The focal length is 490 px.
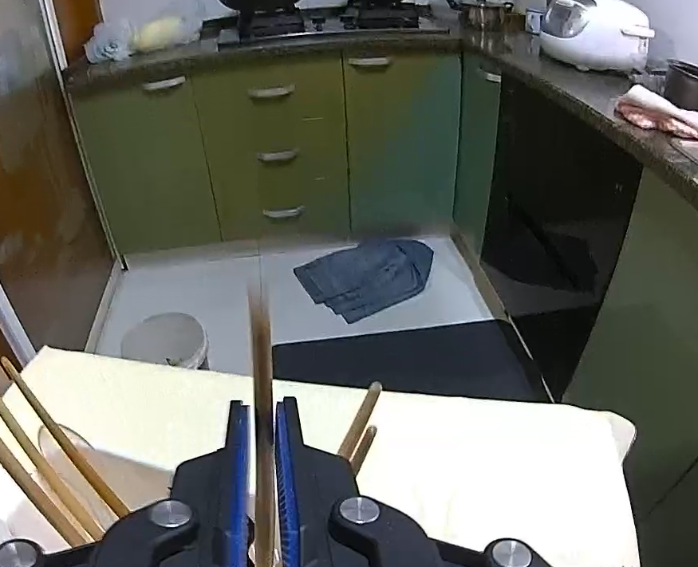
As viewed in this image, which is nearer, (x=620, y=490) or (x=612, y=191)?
(x=620, y=490)

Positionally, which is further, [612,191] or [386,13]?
[386,13]

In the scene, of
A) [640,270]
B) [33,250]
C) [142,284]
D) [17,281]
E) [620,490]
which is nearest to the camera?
[620,490]

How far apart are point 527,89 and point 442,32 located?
521 millimetres

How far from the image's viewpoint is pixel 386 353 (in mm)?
1440

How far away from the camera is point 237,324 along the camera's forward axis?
154.5 centimetres

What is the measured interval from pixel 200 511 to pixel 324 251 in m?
1.77

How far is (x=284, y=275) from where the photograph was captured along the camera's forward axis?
1742mm

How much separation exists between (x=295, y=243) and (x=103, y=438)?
4.798ft

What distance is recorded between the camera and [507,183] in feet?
4.39

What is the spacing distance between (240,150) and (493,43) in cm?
89.2

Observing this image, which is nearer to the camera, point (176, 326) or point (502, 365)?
point (176, 326)

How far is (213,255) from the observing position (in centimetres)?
178.6

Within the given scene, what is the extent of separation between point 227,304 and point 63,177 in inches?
27.20

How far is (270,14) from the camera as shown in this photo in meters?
1.51

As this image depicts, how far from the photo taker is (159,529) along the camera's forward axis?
0.229 feet

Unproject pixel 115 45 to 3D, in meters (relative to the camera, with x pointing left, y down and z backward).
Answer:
(0.767, -0.839, -1.413)

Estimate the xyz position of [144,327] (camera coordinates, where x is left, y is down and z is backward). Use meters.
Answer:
(0.555, 0.120, -1.257)

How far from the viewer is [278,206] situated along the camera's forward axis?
169.5cm

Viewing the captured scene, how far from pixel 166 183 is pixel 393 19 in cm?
97.0

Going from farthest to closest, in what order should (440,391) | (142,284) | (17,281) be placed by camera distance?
(142,284) → (440,391) → (17,281)

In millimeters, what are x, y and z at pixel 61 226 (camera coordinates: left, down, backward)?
(848, -180, -1276)

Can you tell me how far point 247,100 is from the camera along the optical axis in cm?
143.5
